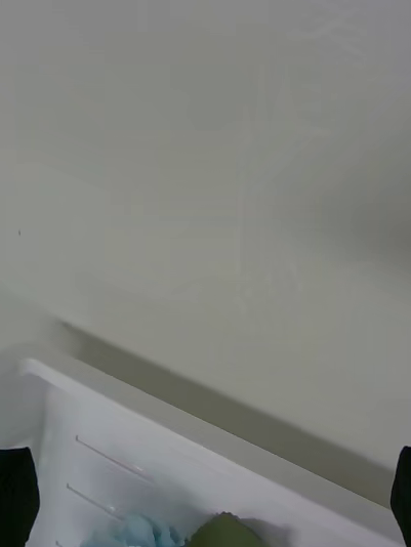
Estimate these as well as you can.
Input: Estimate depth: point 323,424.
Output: 260 mm
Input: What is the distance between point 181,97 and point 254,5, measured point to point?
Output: 71 mm
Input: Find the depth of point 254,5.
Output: 238 mm
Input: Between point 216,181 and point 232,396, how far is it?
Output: 149 mm
